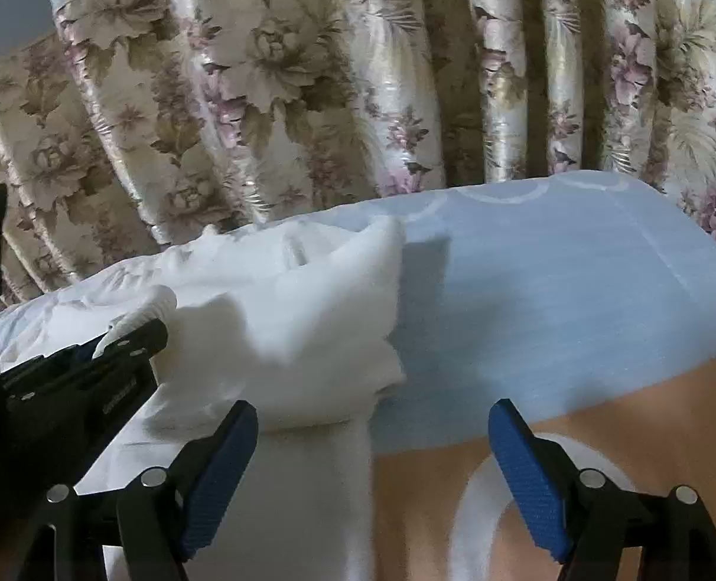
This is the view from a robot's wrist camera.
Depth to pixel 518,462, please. 0.08 m.
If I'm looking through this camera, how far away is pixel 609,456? 0.12 m.
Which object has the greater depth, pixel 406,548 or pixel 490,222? Pixel 490,222.
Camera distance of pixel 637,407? 0.14 m.
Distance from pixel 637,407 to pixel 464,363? 0.10 m.
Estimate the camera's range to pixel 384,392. 0.18 m.
